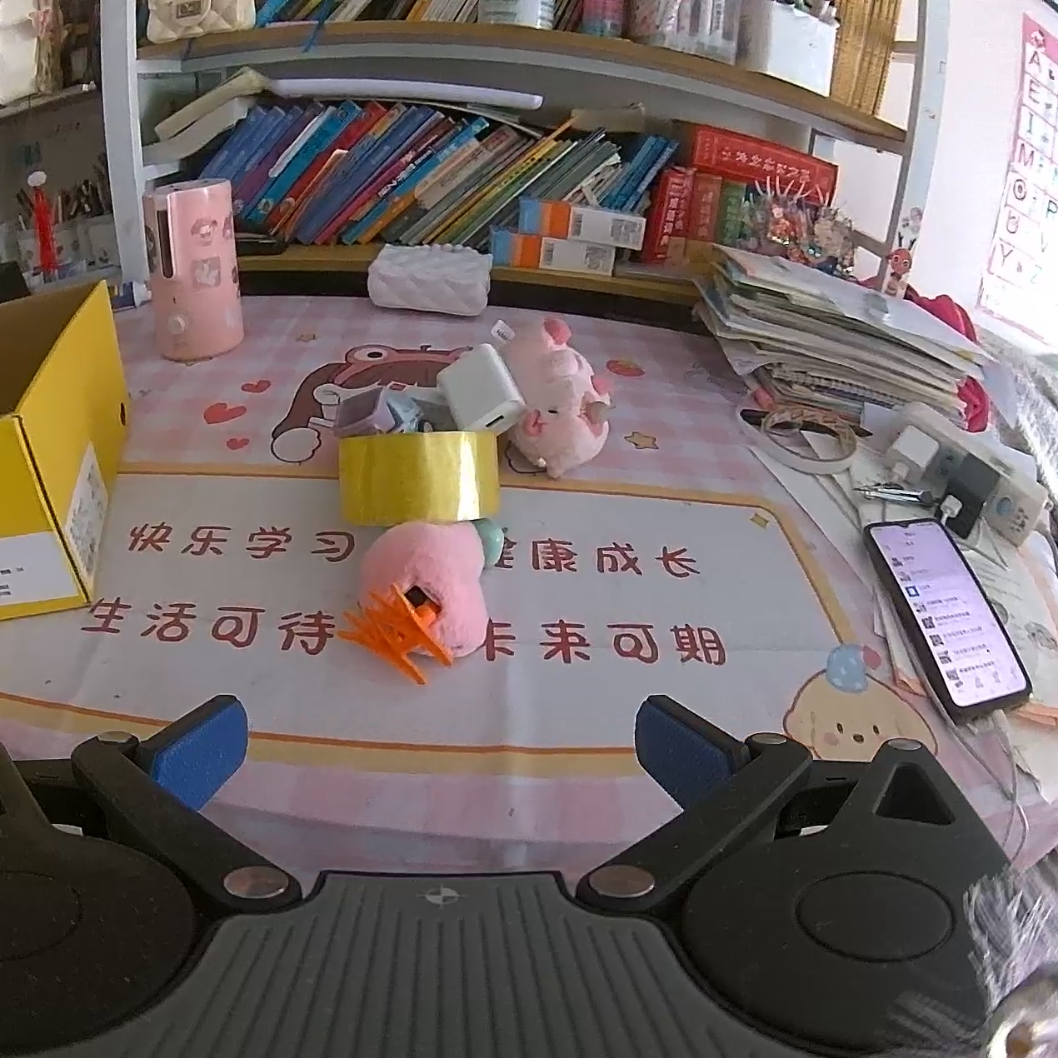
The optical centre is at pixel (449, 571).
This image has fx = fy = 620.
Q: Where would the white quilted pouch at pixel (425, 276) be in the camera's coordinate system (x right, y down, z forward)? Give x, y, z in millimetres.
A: [-11, -280, 584]
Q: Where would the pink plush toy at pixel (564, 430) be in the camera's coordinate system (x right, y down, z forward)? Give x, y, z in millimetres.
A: [78, -75, 367]
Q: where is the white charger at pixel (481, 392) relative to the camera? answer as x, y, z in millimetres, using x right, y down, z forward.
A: [28, -100, 375]
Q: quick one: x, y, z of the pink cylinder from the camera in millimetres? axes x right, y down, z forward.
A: [-208, -282, 442]
